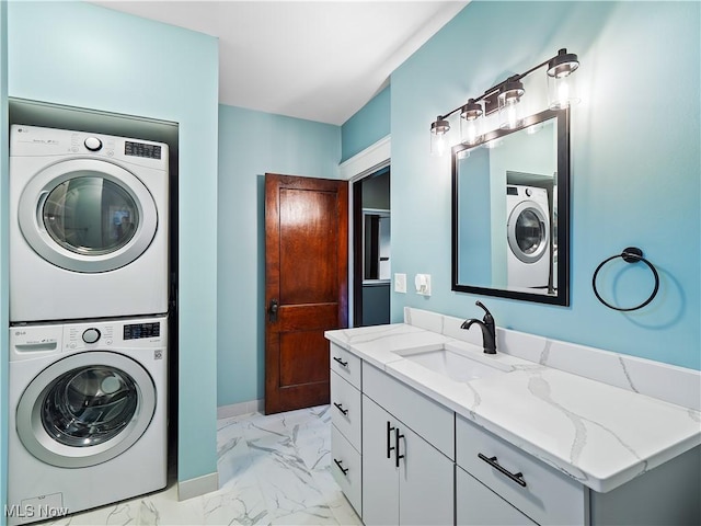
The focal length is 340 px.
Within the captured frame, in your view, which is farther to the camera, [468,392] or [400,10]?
[400,10]

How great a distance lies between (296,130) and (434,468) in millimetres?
2830

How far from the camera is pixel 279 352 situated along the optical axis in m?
2.87

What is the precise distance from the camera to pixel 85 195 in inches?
67.5

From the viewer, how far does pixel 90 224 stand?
1740 millimetres

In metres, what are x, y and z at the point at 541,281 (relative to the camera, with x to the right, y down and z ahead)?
(0.76, 0.07, 1.35)

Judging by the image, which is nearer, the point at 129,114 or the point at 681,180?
the point at 681,180

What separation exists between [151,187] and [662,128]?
6.91 feet

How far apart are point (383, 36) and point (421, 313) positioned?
1612 millimetres

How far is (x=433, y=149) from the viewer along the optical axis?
6.11 ft

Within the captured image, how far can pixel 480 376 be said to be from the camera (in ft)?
4.61

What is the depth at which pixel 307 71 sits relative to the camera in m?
2.32

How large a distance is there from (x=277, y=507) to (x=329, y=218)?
213 centimetres

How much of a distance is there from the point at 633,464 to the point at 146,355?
1941 millimetres

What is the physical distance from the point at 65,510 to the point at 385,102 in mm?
3045

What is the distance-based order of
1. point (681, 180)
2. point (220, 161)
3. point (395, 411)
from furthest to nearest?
1. point (220, 161)
2. point (395, 411)
3. point (681, 180)

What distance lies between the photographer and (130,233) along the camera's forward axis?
179 cm

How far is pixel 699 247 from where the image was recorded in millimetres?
920

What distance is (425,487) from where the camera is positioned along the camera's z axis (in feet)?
3.72

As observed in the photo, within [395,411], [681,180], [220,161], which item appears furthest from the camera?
[220,161]

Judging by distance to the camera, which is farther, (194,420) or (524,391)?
(194,420)

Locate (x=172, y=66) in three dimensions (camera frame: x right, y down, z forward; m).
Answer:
(-0.96, -1.06, 1.83)

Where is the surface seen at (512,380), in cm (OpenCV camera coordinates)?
(54, 39, 113)
